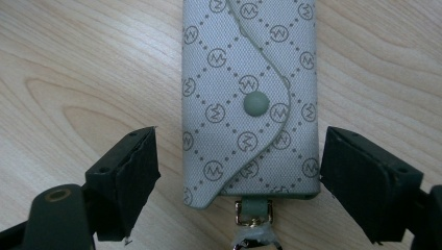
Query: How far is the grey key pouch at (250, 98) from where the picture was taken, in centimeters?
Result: 9.4 cm
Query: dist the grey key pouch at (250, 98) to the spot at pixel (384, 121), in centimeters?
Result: 7.7 cm
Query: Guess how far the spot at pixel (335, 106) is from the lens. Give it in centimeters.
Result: 11.9 cm
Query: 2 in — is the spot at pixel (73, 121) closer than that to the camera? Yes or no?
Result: No
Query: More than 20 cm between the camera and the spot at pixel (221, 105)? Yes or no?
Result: No
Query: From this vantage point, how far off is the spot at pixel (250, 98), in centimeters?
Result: 9.4 cm
